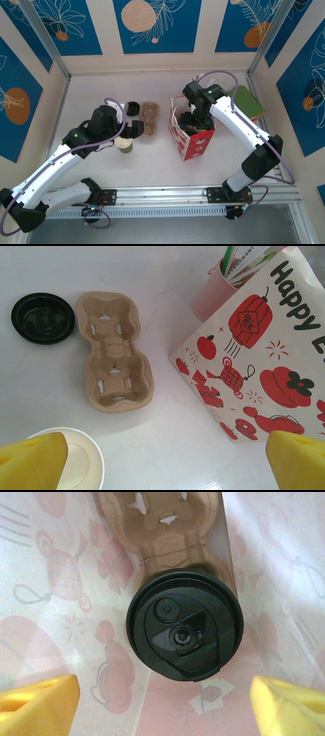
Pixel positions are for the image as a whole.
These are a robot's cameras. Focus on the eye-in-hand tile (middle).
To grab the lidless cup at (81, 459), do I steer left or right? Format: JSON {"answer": "left"}
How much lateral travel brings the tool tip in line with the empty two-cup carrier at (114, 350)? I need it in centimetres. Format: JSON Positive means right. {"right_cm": -8.0}
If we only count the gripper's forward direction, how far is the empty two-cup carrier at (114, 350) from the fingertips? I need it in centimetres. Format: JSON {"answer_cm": 22.9}
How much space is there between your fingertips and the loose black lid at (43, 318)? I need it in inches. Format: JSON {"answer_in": 13.3}
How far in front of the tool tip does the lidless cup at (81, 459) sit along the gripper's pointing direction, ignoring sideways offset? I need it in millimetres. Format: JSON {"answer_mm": 127}
